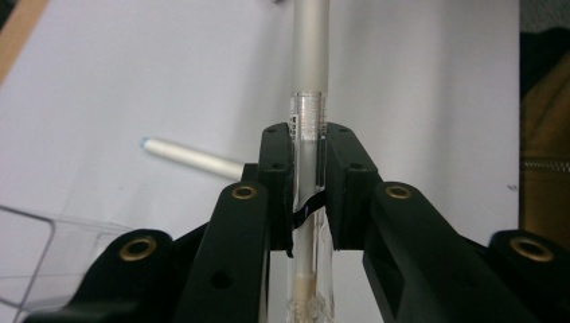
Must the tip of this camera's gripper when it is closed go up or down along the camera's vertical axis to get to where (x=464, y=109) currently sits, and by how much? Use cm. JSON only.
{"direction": "up", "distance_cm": 4.2}

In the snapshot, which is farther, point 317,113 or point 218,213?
point 317,113

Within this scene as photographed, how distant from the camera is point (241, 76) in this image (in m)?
0.255

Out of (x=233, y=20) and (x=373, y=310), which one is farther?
(x=233, y=20)

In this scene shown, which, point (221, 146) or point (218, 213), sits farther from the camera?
point (221, 146)

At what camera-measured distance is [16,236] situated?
261 millimetres

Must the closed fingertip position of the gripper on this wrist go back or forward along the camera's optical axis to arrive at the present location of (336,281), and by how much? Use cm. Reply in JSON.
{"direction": "forward", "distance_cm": 7.3}

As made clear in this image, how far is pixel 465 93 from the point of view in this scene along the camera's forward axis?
20.3 cm

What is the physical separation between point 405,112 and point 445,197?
6.5 centimetres

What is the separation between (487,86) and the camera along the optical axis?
201mm

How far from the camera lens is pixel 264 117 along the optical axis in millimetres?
237

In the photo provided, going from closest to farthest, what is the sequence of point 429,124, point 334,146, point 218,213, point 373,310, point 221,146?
point 218,213, point 334,146, point 373,310, point 429,124, point 221,146

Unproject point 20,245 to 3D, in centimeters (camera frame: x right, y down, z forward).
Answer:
(-23.3, 7.5, 25.6)

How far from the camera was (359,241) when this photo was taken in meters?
0.084

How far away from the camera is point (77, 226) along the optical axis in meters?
0.248

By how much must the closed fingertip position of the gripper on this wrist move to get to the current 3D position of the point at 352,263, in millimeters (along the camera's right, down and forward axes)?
(34, 59, 74)

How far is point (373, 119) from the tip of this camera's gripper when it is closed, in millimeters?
121

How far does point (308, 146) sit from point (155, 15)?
29.7cm

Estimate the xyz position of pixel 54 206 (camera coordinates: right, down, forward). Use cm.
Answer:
(-20.7, 4.1, 26.1)

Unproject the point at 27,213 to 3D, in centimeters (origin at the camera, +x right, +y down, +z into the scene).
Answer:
(-23.2, 4.8, 26.1)

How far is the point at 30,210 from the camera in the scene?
0.876 ft

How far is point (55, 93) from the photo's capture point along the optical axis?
0.307 meters

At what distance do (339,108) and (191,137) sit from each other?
0.125m

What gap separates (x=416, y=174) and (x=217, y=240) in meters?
0.169

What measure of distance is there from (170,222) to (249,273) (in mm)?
196

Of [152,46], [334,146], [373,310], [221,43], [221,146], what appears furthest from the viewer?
[152,46]

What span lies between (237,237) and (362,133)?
0.555 ft
